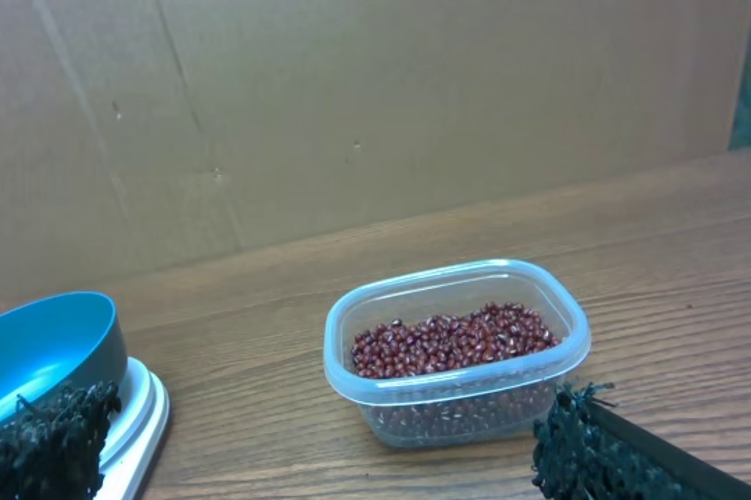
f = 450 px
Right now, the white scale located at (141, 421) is 293 millimetres from the gripper tips.
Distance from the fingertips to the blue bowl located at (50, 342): 394 millimetres.
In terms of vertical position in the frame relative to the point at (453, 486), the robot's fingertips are further up.
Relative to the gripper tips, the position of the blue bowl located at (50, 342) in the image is higher.
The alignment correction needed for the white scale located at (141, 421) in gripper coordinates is 142 millimetres to the left and 186 millimetres down.
